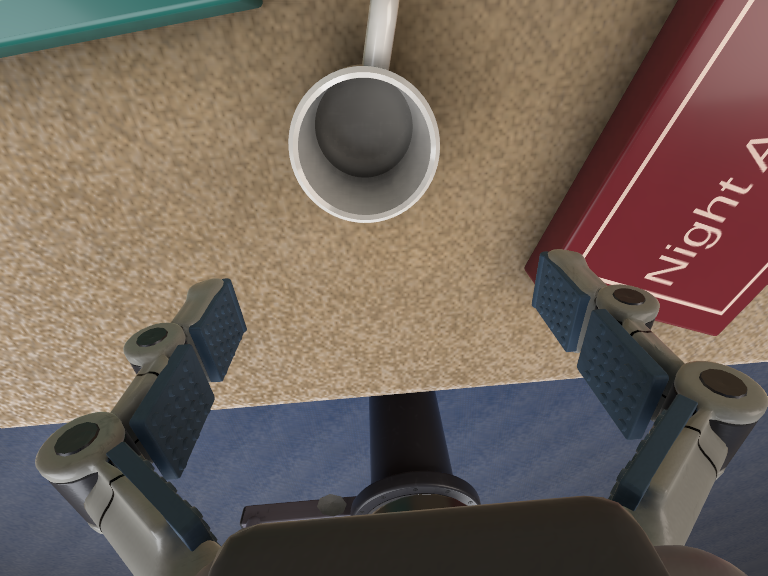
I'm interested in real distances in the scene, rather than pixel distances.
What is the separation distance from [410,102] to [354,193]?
0.172 ft

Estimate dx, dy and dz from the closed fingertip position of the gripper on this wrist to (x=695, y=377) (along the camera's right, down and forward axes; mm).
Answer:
(64, 18, -58)

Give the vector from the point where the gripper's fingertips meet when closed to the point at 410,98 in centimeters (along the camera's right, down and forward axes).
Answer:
(1.0, -8.2, 2.7)

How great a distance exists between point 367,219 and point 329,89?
7.7 centimetres

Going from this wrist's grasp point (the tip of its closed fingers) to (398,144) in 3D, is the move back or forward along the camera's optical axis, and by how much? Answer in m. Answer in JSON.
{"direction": "forward", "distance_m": 0.081}

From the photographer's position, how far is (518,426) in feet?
5.983

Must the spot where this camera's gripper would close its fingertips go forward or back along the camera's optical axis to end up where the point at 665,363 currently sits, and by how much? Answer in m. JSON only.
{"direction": "back", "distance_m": 0.050}

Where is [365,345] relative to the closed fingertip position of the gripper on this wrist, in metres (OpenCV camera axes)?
(-0.016, 0.045, 0.168)

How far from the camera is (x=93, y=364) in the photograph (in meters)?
0.304

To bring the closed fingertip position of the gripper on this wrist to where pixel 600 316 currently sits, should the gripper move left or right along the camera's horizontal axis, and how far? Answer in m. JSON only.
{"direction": "right", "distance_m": 0.056}

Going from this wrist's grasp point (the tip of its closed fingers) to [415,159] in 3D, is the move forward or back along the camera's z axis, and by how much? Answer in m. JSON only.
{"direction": "forward", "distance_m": 0.060}

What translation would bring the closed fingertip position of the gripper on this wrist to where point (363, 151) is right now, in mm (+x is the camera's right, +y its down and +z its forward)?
(-13, -79, 82)

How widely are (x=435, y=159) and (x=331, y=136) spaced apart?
0.074 metres

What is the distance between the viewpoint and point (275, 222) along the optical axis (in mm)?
249

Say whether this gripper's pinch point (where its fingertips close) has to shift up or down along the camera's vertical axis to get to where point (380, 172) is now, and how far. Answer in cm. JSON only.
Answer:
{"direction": "up", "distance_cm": 6.9}

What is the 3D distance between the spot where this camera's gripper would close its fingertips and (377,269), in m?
0.132

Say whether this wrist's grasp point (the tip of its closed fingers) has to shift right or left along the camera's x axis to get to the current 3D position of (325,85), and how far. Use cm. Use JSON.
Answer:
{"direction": "left", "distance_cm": 2.5}

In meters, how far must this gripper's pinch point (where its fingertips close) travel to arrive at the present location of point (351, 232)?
0.123

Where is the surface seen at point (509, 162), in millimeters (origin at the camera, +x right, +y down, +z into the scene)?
(76, -76, 236)

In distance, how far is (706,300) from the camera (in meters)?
0.262
